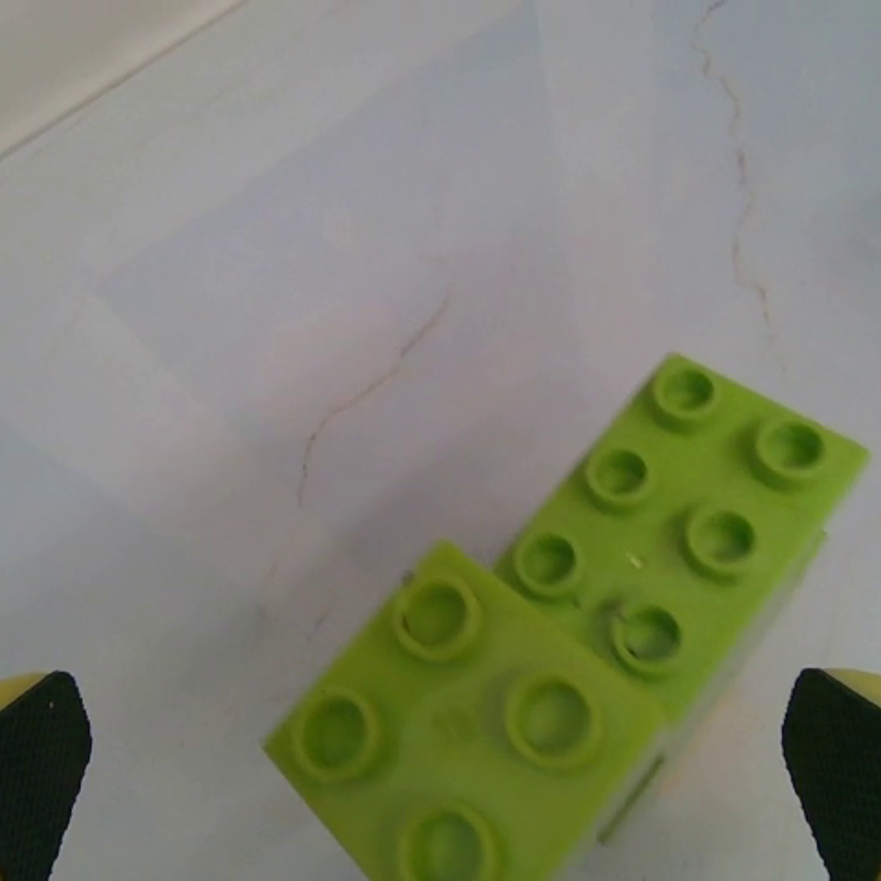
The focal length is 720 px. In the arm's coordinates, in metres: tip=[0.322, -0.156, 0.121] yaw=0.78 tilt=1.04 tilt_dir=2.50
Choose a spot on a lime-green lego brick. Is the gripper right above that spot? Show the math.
Lime-green lego brick: at (467, 742)
Spot straight below the gripper: (433, 708)
Offset right in the image: about 0.007 m
Offset up in the image: about -0.007 m
Image right, in the arm's axes = (cos(yaw), sin(yaw)) = (cos(0.78), sin(0.78)) = (0.711, 0.703)
Image up, in the arm's axes = (-sin(yaw), cos(yaw)) = (-0.703, 0.711)
Move = offset right * image right + offset up * image up = 0.007 * (0.711, 0.703) + (-0.007) * (-0.703, 0.711) = (0.010, 0.000) m
Target = tip + move = (0.322, -0.156) + (0.010, 0.000) = (0.332, -0.156) m
Length of the move = sqrt(0.010^2 + 0.000^2) = 0.010 m
Lined up (within 0.02 m)? 0.010 < 0.02, so yes
